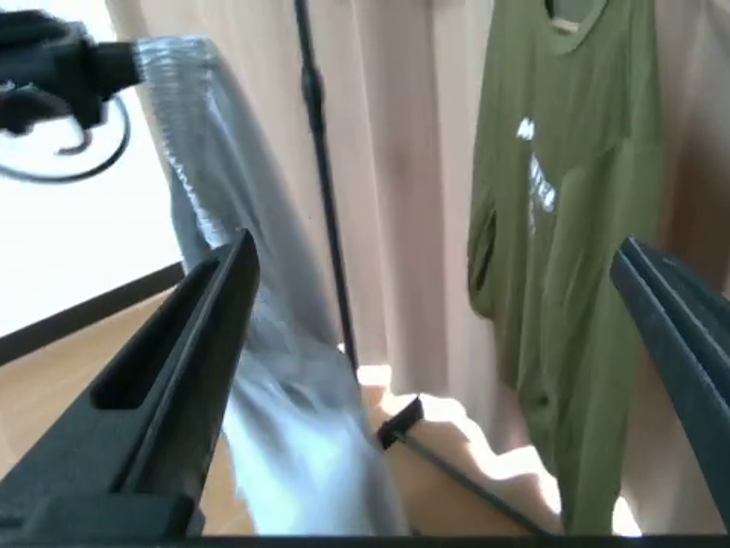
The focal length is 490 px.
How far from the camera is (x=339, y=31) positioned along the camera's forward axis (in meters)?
0.816

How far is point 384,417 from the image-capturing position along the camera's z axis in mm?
1190

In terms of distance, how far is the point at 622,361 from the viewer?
0.313 m

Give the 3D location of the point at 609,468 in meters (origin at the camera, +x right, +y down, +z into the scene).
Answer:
(0.187, 0.149, 0.362)

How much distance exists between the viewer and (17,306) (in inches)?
68.06

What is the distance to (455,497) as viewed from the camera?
96.6cm

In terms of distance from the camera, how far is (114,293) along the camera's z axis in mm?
1922

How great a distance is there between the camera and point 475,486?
97.0 cm

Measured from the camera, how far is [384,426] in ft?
3.759

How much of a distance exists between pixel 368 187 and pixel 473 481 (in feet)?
2.052

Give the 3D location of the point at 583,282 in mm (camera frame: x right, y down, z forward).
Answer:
(145, 6, 316)

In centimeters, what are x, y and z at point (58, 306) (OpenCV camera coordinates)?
(-107.8, 11.6, 181.8)

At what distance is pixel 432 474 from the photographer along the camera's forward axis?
1.019 meters

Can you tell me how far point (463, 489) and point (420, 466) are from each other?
104 mm
